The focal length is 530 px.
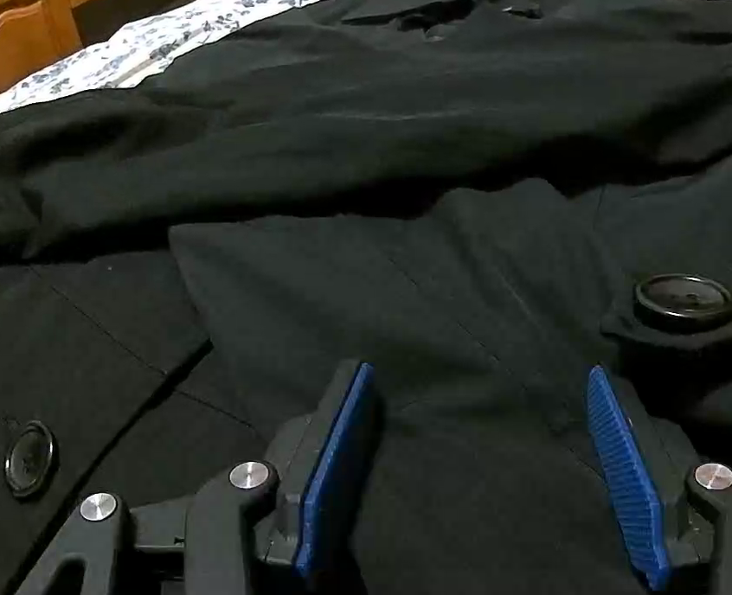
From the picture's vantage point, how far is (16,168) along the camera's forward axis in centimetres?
22.9

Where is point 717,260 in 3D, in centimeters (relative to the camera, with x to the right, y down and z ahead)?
(10.6, -0.9, 13.8)

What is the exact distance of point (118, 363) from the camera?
0.530 ft

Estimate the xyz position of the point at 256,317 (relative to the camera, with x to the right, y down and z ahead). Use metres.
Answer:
(-0.033, 0.006, 0.160)

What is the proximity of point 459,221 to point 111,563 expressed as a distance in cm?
14.2

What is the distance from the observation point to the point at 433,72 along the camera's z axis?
0.731ft

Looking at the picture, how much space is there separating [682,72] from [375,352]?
172mm

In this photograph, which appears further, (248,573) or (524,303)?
(524,303)

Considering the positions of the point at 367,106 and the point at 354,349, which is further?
the point at 367,106

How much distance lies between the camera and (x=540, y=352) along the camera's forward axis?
134 mm

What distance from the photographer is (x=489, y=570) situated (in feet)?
0.319

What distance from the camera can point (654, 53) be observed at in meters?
0.198

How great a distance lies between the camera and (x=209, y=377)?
0.154 m

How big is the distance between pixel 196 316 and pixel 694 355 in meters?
0.144

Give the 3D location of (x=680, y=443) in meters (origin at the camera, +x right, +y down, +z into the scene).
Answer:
(0.054, 0.028, 0.081)

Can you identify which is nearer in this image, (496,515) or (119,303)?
(496,515)

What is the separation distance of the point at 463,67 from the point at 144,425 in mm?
191

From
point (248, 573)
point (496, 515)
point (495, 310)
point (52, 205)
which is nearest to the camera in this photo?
point (248, 573)

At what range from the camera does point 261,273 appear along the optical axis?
170 mm

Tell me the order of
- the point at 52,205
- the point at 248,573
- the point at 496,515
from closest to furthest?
the point at 248,573 → the point at 496,515 → the point at 52,205

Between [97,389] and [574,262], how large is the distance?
153 millimetres

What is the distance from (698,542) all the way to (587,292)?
90 mm

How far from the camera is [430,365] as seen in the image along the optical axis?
0.452ft
